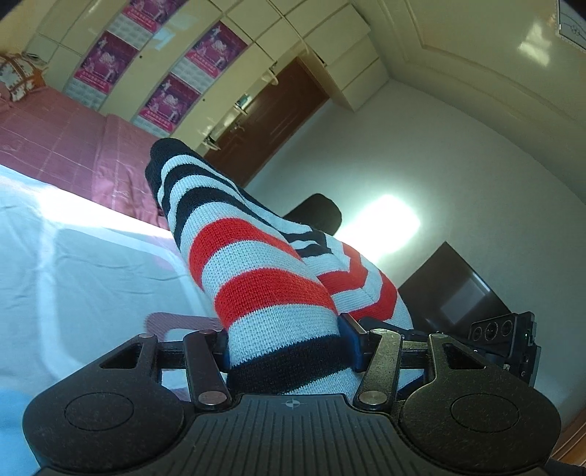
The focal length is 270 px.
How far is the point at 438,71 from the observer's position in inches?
86.22

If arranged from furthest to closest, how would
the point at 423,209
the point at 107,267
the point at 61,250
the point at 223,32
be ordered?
the point at 423,209 → the point at 223,32 → the point at 107,267 → the point at 61,250

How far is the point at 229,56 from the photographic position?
1.990 m

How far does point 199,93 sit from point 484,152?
2909 mm

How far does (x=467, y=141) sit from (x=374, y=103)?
1.326m

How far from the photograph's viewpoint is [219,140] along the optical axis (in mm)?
3133

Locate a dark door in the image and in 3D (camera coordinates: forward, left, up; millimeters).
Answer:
[264,121], at (3262, 351, 1737)

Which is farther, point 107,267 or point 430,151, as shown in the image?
point 430,151

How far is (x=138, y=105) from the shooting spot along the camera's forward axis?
6.163ft

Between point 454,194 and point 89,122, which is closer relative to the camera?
point 89,122

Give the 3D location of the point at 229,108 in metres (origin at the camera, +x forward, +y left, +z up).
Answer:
(2.410, 0.613, 1.457)

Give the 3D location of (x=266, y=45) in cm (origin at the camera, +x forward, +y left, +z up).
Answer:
(205.4, 23.3, 199.5)

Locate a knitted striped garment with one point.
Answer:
[256, 256]

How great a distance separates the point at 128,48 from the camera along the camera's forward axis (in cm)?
145.1

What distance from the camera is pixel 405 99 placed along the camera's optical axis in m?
2.849

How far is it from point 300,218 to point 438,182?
1.561 m

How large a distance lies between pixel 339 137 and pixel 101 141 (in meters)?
2.863

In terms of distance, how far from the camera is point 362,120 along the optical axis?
313.7 centimetres

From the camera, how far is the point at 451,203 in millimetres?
2367
